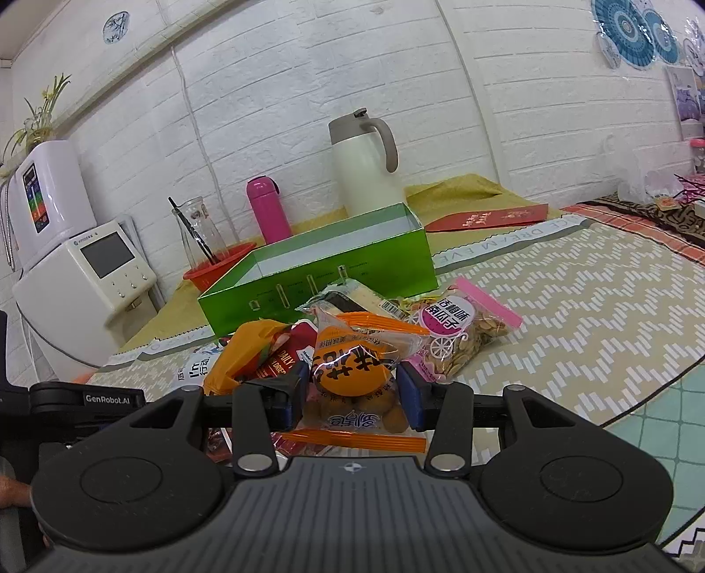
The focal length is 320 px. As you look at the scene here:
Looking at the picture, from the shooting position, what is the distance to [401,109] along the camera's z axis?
0.689 meters

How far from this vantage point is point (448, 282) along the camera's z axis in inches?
14.16

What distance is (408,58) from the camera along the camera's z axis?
2.096 ft

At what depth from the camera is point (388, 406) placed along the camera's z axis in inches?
5.01

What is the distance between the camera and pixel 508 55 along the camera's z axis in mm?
615

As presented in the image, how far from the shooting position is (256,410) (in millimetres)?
76

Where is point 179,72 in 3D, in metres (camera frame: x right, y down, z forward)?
(-0.453, -0.559, 0.635)

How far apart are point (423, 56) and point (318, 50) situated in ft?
0.826

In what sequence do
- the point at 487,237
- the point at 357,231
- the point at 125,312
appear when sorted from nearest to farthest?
the point at 487,237 → the point at 357,231 → the point at 125,312

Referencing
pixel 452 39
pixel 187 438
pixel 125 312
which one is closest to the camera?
pixel 187 438

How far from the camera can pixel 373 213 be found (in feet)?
1.744

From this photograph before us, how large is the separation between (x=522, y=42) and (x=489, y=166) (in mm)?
379

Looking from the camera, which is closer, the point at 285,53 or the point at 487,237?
the point at 487,237

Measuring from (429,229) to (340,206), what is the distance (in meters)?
0.272

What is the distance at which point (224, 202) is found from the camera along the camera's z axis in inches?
30.28

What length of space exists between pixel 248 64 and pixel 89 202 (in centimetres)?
57.1

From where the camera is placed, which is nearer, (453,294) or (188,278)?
(453,294)

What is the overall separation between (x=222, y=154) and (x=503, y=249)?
676mm

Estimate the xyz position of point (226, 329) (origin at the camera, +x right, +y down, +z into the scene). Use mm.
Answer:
(-159, 53, 388)

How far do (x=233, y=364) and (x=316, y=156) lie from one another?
0.611 metres

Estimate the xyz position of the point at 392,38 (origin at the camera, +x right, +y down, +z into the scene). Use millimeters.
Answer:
(94, -594, 619)

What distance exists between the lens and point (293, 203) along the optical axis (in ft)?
2.537

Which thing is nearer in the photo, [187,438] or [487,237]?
[187,438]
